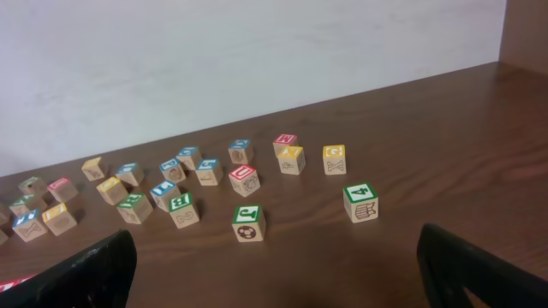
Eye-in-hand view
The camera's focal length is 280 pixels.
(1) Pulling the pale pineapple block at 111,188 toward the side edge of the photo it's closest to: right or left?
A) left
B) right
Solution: A) left
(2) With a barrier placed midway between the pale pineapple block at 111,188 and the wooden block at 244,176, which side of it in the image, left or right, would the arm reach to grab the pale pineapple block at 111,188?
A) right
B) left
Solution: B) left
